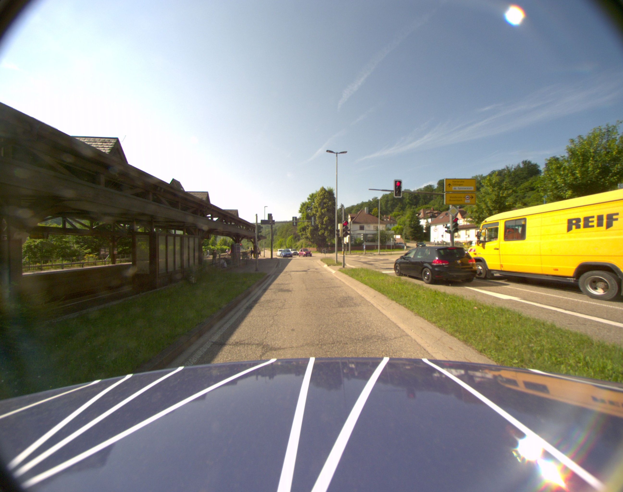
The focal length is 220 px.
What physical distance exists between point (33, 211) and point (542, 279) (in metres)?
15.1

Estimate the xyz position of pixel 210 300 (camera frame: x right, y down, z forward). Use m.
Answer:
(-3.10, 1.56, 6.63)

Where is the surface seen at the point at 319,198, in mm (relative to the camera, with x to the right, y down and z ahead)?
(1628, -12947, 56828)

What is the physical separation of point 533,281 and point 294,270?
12.2 m

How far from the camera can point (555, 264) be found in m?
6.44

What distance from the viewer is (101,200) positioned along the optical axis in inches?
216

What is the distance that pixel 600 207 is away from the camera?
5.55 metres

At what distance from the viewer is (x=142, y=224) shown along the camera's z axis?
32.4 ft

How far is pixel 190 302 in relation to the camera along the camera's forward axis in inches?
257

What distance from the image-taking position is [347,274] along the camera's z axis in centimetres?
1146

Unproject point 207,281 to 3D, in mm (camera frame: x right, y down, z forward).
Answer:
(-4904, 1540, 10162)

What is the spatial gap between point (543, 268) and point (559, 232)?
3.89 feet

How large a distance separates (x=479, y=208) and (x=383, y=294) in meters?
25.8

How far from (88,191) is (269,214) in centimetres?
2651

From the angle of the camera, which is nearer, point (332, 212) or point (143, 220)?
point (143, 220)

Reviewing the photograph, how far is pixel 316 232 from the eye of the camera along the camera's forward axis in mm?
54679

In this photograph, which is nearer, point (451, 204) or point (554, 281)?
point (554, 281)

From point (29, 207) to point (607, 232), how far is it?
13.8m

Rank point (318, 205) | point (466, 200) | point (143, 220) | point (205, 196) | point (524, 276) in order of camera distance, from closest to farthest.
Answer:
point (524, 276) → point (143, 220) → point (466, 200) → point (205, 196) → point (318, 205)

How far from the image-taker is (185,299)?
6737mm

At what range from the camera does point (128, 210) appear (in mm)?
6301

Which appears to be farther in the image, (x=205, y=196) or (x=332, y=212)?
(x=332, y=212)

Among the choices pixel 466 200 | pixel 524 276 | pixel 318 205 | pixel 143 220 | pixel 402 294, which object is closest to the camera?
pixel 402 294
